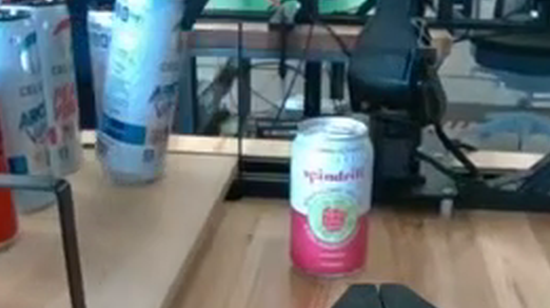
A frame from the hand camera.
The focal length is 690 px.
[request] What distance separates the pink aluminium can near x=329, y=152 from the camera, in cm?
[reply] 52.1 centimetres
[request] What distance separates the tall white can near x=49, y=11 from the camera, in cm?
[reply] 55.3 centimetres
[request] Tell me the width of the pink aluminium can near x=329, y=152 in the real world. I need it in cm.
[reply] 6.2 centimetres
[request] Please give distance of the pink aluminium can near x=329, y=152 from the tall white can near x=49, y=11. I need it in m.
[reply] 0.258 metres
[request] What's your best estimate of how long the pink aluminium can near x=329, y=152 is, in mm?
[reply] 127 millimetres
